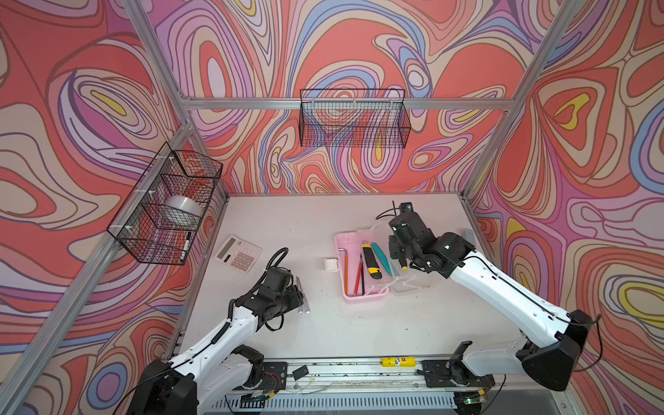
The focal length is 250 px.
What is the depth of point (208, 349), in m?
0.47
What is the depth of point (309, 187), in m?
1.25
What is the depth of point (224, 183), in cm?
121.9
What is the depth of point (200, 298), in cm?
91.4
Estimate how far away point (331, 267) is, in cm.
91.2
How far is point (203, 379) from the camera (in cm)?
44.8
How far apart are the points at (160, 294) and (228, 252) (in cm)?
25.6
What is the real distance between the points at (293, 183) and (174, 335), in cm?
76.6
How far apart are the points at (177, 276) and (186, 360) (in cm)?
53.7
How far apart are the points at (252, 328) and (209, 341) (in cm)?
10.0
